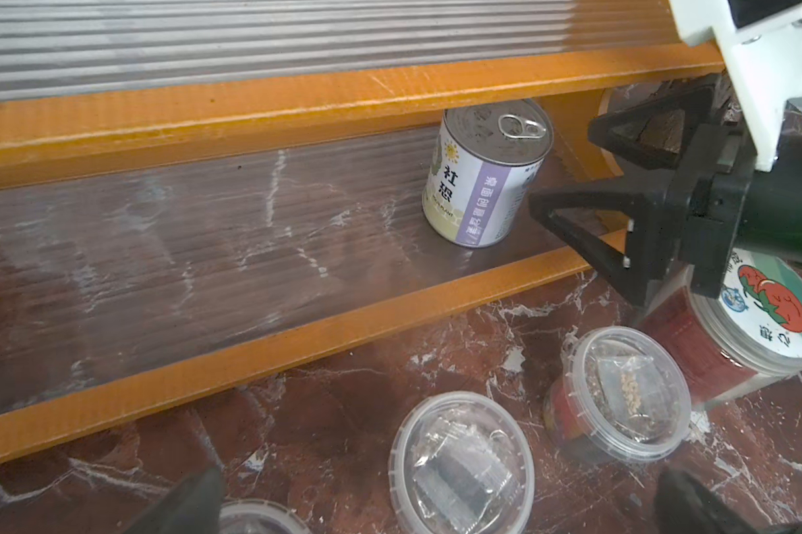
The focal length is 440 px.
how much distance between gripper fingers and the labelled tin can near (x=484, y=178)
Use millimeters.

Approx. 211 mm.

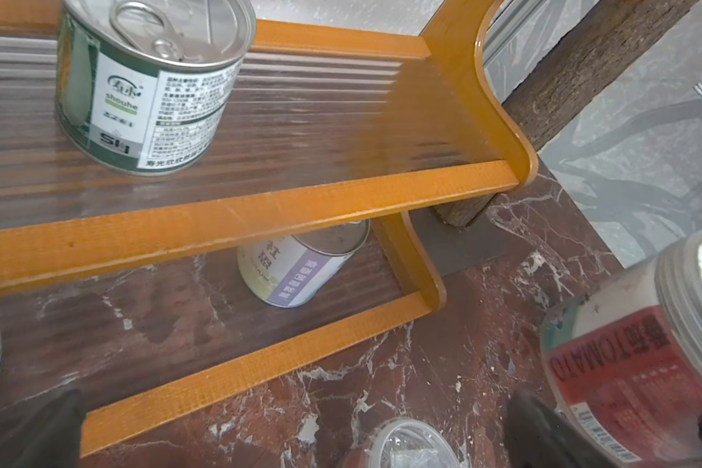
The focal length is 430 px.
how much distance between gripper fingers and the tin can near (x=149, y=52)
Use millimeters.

Approx. 117 mm.

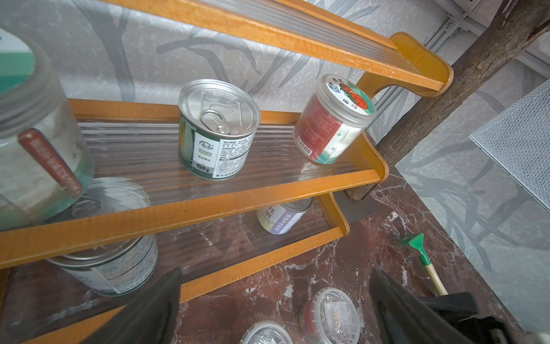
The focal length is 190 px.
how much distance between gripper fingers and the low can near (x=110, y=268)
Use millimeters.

Approx. 154 mm.

